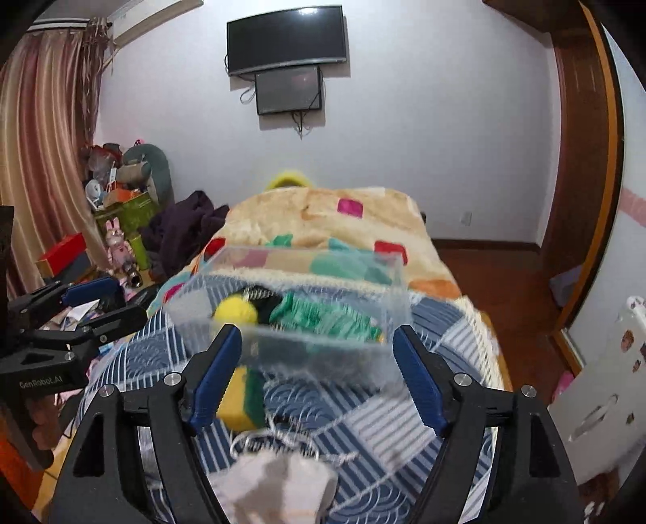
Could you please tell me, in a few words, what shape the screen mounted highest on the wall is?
A wide rectangle

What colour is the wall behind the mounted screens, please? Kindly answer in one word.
White

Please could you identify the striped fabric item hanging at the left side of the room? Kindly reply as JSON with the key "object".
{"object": "curtain"}

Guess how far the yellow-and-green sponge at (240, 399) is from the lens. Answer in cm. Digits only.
17.5

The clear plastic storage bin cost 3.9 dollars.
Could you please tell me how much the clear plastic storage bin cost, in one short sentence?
The clear plastic storage bin cost 3.9 dollars.

